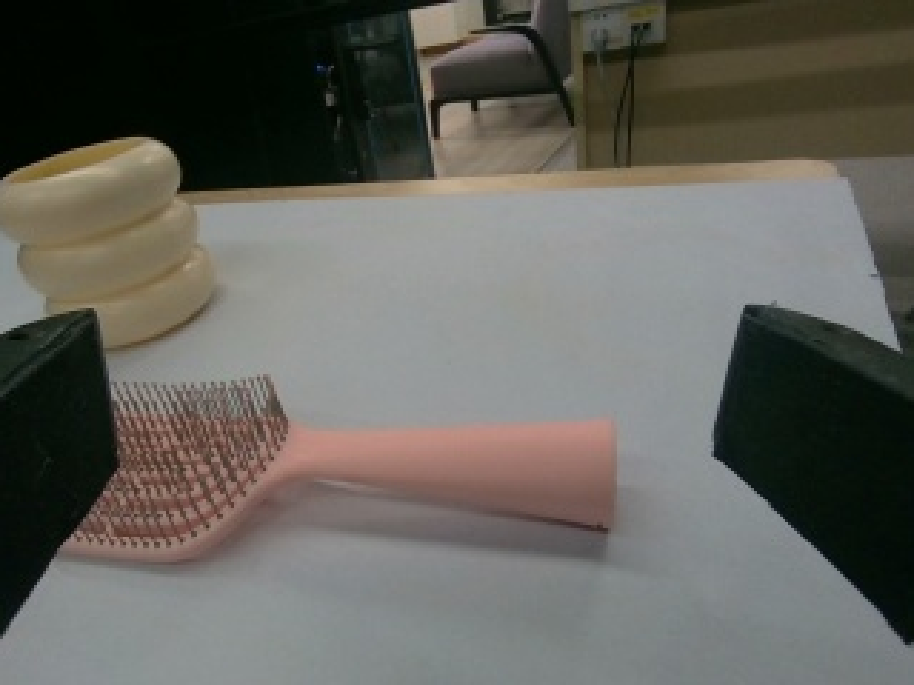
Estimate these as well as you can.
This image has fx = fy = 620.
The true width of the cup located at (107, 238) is 10 centimetres.
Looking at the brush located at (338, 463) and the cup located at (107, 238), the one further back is the cup.
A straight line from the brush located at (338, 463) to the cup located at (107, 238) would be 20 centimetres long.
